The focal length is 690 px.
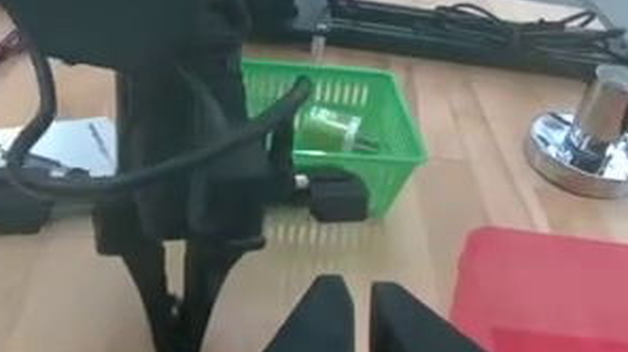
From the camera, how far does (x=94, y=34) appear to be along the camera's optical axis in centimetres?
23.2

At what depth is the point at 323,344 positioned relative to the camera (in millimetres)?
78

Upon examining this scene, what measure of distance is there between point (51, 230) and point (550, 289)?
29.4 centimetres

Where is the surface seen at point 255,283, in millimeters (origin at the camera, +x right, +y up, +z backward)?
(-34, -63, -401)

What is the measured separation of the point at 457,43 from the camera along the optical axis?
0.67 meters

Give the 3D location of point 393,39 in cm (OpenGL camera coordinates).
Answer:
(7.5, 12.9, -65.8)

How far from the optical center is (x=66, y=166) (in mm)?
434

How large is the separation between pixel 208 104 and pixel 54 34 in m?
0.07

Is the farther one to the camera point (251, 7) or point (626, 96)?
point (251, 7)

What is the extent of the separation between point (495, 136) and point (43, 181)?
0.39 m

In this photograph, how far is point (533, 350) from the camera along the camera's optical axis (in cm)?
39.3

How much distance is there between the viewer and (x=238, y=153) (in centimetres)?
26.7

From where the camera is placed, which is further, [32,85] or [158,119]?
[32,85]

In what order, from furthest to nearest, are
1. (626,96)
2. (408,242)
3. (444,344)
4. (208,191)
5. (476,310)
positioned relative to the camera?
(626,96) → (408,242) → (476,310) → (208,191) → (444,344)

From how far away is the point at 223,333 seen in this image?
367 millimetres

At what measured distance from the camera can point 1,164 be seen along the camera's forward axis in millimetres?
427

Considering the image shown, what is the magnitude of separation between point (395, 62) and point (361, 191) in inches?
13.25

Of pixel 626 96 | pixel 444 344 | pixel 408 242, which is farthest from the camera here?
pixel 626 96

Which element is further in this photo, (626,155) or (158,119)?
(626,155)

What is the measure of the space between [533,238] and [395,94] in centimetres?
16.5

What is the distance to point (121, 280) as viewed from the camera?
1.267 ft

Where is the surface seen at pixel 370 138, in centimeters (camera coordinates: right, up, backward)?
(4.1, 2.7, -50.8)

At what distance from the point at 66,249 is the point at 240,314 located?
11.1 centimetres
